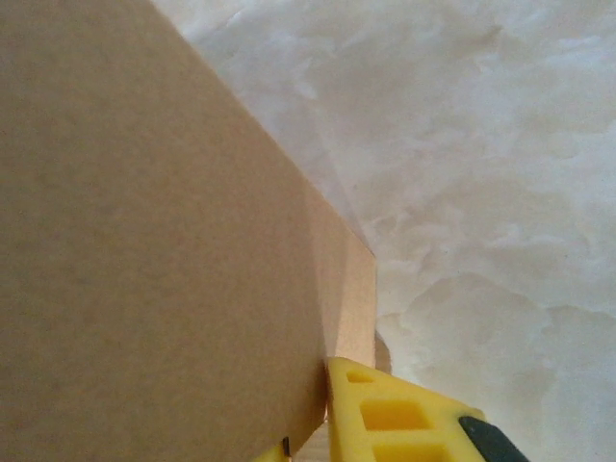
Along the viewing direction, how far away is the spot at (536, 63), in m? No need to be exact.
0.15
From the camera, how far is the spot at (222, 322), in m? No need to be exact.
0.06
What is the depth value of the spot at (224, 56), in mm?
228
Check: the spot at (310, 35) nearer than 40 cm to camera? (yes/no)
Yes
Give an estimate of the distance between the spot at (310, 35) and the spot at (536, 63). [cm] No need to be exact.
11
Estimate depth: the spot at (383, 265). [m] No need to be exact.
0.16
